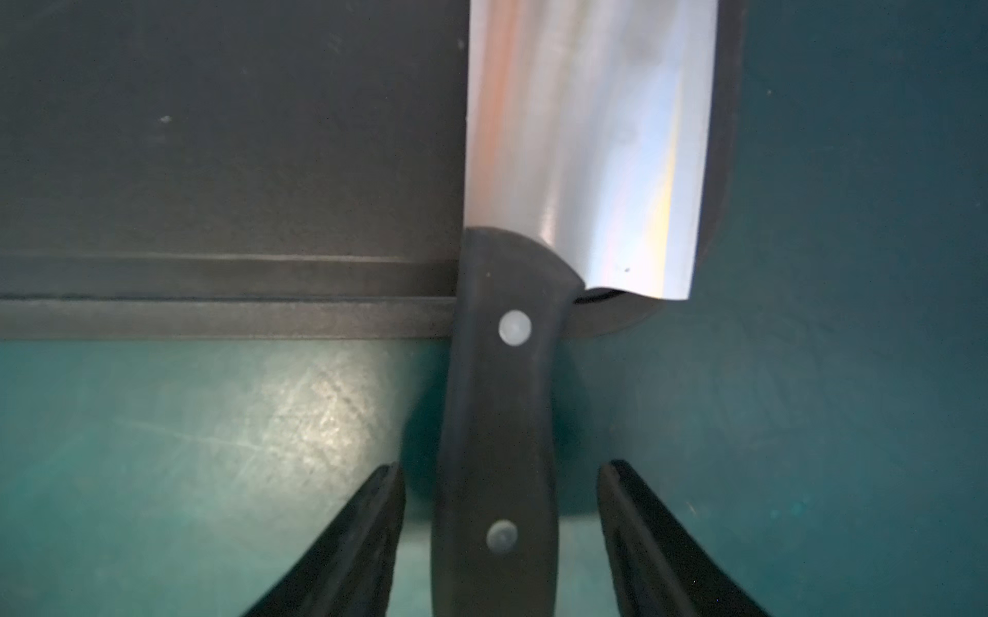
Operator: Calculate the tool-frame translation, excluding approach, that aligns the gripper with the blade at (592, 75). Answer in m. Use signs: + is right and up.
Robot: [0.018, 0.096]
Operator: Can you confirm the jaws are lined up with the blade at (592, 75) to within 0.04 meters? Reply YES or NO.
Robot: NO.
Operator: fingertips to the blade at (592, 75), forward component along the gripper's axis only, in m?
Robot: 0.031
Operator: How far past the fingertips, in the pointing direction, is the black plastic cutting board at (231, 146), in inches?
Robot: 1.3
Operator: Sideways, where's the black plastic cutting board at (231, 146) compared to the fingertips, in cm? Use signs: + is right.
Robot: -7.2
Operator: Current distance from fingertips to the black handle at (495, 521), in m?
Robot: 0.014
